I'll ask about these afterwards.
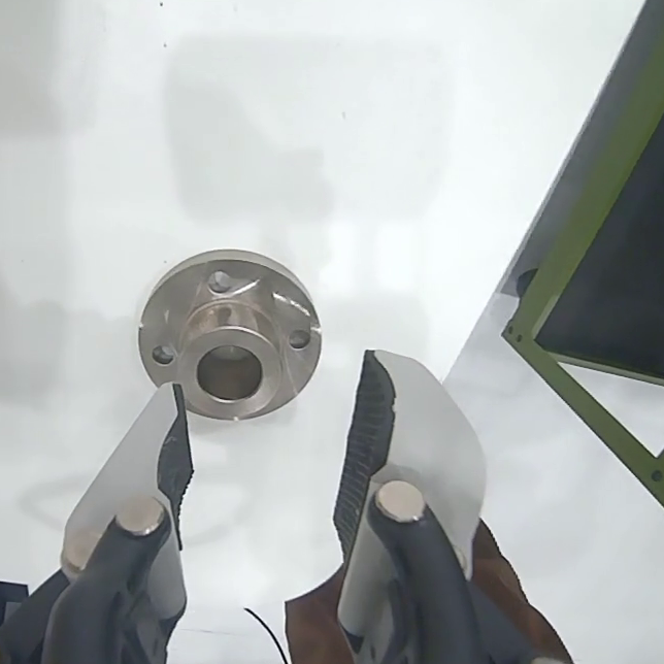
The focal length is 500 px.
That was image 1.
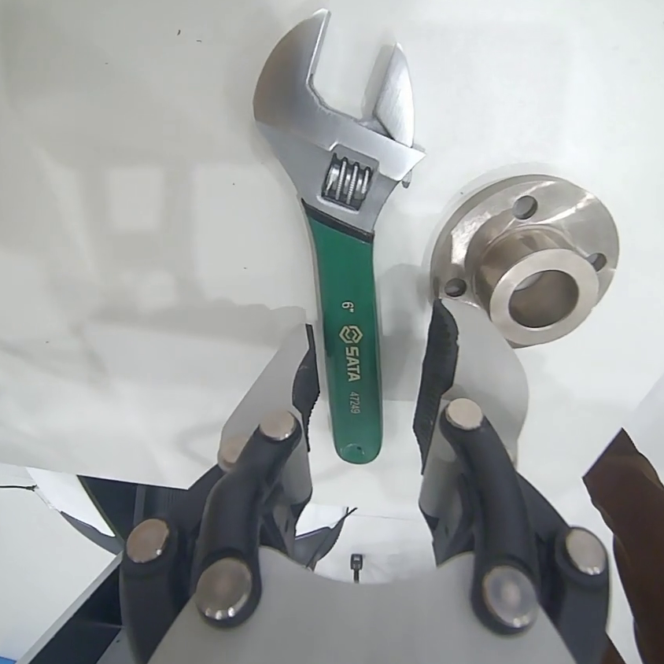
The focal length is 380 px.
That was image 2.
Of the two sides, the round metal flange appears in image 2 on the right.
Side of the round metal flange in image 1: left.
